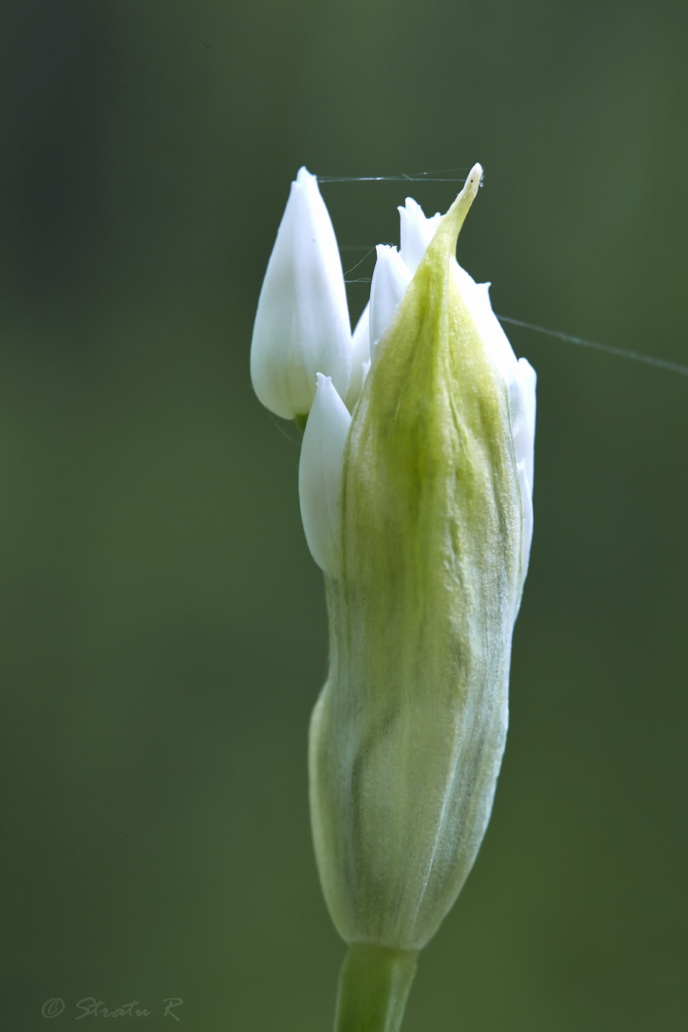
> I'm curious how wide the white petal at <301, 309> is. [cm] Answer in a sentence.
From the image, the width of the white petal at <301, 309> is estimated at 0.4 cm.
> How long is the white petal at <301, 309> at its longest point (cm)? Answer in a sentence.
The longest visible dimension of the white petal at <301, 309> is 1.1 cm.
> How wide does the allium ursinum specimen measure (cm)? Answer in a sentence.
The allium ursinum specimen has a width of 0.8 cm.
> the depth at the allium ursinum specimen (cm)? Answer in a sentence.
Relative to the camera, the allium ursinum specimen sits at a depth of 5.1 cm.
